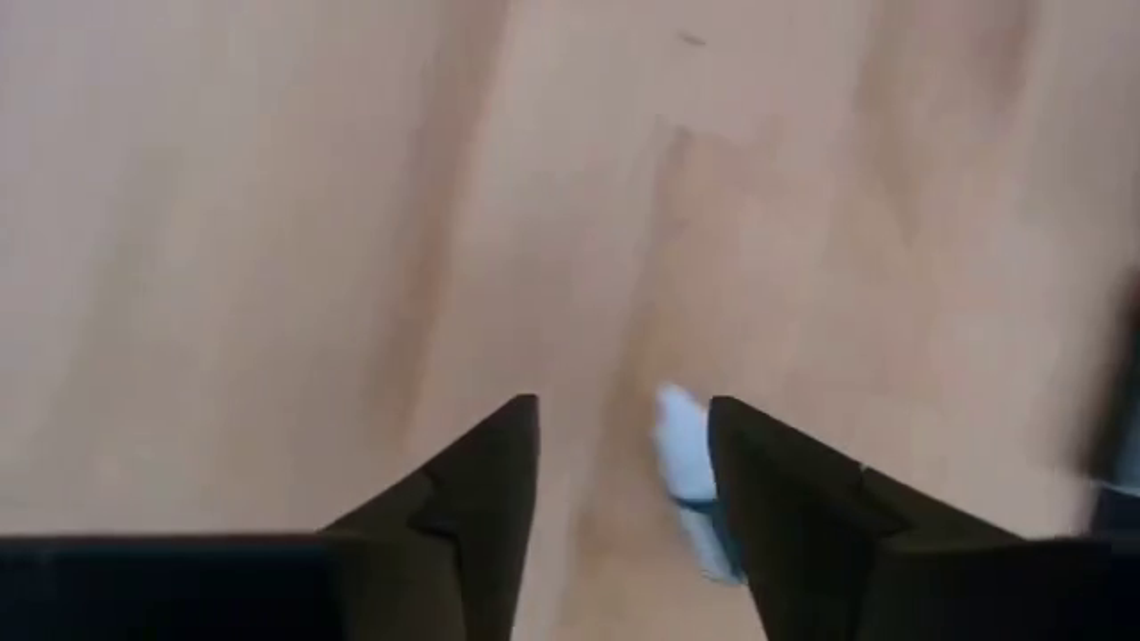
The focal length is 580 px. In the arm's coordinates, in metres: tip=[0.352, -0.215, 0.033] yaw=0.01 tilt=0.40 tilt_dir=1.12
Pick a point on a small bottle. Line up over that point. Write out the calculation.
Small bottle: pixel (683, 415)
Spot straight below the gripper: (588, 403)
Offset right in the image ≈ 0.025 m
Offset up in the image ≈ -0.004 m
Image right, in the arm's axes = (cos(yaw), sin(yaw)) = (cos(0.01), sin(0.01)) = (1.000, 0.010)
Image up, in the arm's axes = (-sin(yaw), cos(yaw)) = (-0.010, 1.000)
Move = offset right × image right + offset up × image up = 0.025 × (1.000, 0.010) + (-0.004) × (-0.010, 1.000) = (0.025, -0.004) m
Goal = tip + move = (0.352, -0.215) + (0.025, -0.004) = (0.377, -0.219) m
Length of the move = √(0.025² + (-0.004)²) = 0.025 m
Lined up already (within 0.02 m)? 0.025 ≥ 0.02, so no
